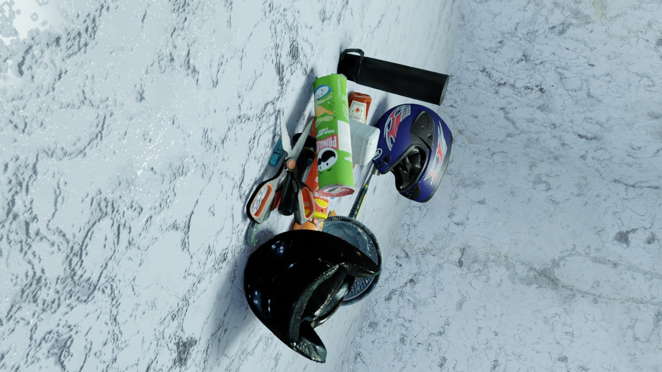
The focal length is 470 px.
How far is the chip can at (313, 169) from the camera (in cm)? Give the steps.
Edges: (310, 131), (326, 216)
True size across the line of sight: about 18.3 cm
Size in pixels = sqrt((326 - 310)^2 + (216 - 131)^2) = 86 px
Depth = focal length * true size / size in pixels = 470 * 18.3 / 86 = 100.0 cm
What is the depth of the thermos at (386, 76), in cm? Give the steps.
Edges: (338, 61), (445, 92)
True size across the line of sight: about 24.6 cm
Size in pixels = sqrt((445 - 338)^2 + (92 - 61)^2) = 111 px
Depth = focal length * true size / size in pixels = 470 * 24.6 / 111 = 104.2 cm
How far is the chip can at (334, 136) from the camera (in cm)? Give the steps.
Edges: (332, 74), (335, 197)
True size across the line of sight: about 24.0 cm
Size in pixels = sqrt((335 - 332)^2 + (197 - 74)^2) = 123 px
Depth = focal length * true size / size in pixels = 470 * 24.0 / 123 = 91.7 cm
